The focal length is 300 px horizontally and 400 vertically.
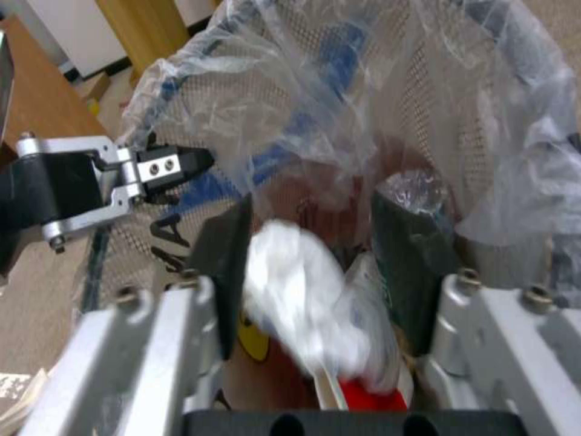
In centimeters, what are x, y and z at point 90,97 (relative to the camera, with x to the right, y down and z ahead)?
(-114.6, -51.9, 165.6)

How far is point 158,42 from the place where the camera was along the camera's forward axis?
130.2 cm

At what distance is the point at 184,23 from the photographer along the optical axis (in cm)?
151.8

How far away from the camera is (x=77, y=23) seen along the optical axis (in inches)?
66.58

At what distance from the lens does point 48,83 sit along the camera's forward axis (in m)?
1.113

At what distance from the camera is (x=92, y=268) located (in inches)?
7.28

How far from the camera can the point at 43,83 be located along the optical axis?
1.098 metres

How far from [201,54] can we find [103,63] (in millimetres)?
2091

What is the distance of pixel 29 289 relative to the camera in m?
0.982

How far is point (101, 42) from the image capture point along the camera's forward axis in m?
1.735

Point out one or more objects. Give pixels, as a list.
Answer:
- tissue wad (290, 291)

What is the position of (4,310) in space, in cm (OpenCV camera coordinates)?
(-96.9, 23.1, 98.3)
